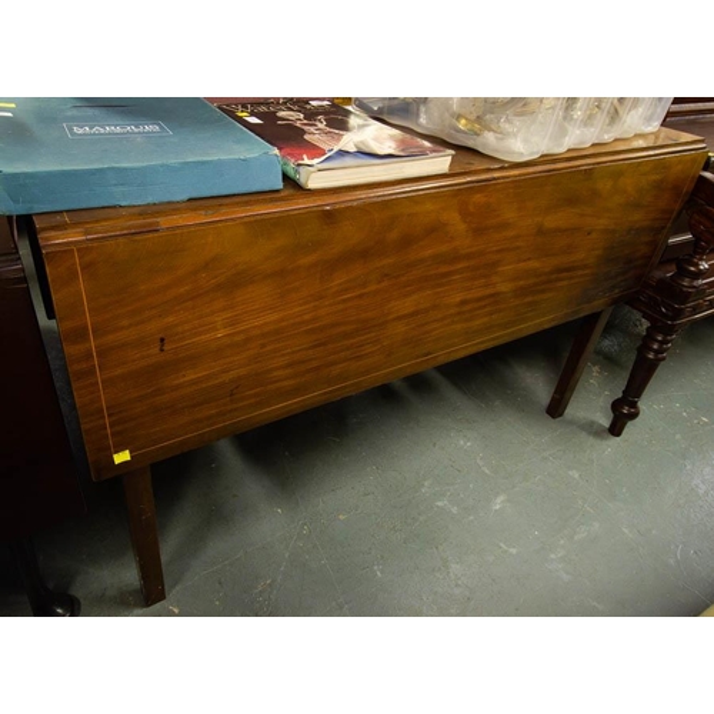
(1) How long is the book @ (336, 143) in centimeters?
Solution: approximately 29.9 cm
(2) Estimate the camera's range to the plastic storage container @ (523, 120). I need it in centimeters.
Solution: approximately 104.7 cm
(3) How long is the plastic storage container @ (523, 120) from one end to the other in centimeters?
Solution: approximately 45.1 cm
